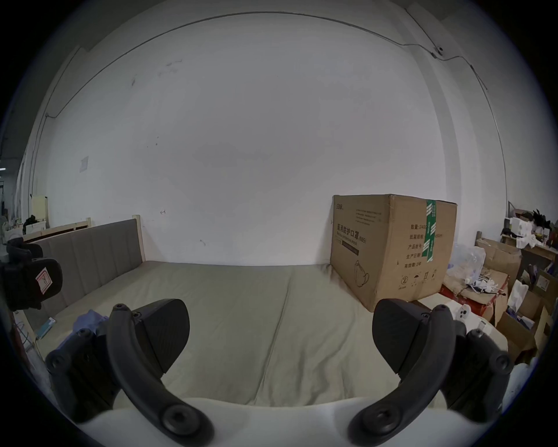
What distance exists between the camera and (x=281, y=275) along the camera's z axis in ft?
3.218

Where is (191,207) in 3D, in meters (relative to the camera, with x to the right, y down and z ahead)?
(-0.623, -0.116, 1.071)

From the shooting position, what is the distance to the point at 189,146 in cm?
100.5

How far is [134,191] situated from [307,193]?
4.611ft

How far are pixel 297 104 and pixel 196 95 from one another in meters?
0.798

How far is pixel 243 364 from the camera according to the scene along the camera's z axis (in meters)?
0.359

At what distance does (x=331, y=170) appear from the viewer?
1087 millimetres

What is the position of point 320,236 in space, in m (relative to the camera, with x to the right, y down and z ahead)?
(0.294, 0.088, 1.156)

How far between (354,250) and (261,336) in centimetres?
61.0

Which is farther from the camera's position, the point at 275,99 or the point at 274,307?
the point at 275,99

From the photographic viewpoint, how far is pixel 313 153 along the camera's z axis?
1065 millimetres

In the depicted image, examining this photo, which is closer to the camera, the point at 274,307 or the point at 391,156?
the point at 274,307

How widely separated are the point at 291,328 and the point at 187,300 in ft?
1.634

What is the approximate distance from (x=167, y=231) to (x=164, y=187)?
33.7 centimetres

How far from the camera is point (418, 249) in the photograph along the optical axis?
54.2 centimetres

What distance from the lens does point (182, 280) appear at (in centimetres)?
83.9

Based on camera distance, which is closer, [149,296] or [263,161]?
[149,296]

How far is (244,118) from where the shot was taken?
3.285 feet

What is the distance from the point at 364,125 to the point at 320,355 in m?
1.444

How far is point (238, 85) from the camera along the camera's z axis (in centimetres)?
95.2

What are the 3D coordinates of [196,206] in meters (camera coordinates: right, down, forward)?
(-0.587, -0.123, 1.072)
